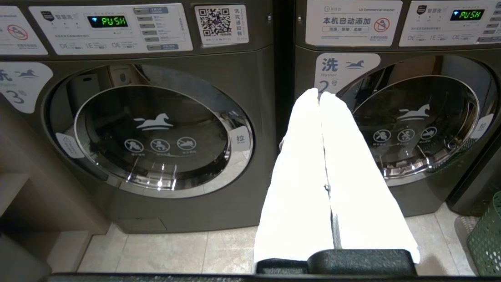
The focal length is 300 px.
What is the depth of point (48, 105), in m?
0.73
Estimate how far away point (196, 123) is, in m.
0.82
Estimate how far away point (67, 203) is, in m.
1.06
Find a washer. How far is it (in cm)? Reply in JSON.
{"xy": [144, 96], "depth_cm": 74.0}
